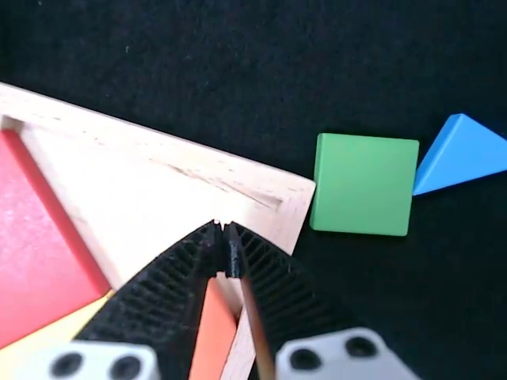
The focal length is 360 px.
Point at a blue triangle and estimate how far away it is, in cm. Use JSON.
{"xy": [459, 154], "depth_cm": 13.2}
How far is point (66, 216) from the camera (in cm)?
13.5
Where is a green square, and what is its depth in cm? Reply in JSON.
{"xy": [364, 184], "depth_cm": 13.1}
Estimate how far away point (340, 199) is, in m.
0.131
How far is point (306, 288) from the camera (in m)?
0.098
